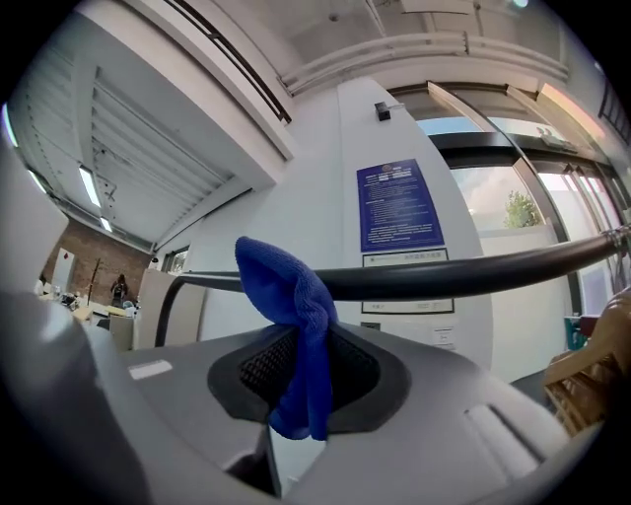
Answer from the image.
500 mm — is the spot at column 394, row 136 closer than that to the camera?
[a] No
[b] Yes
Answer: a
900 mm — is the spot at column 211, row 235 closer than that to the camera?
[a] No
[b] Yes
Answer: a
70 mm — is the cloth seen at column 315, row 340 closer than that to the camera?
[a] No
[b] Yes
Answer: a
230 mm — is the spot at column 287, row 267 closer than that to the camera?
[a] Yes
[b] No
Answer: a
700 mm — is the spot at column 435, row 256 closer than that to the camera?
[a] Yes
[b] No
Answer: a
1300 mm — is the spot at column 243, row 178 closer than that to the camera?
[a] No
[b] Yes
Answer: b
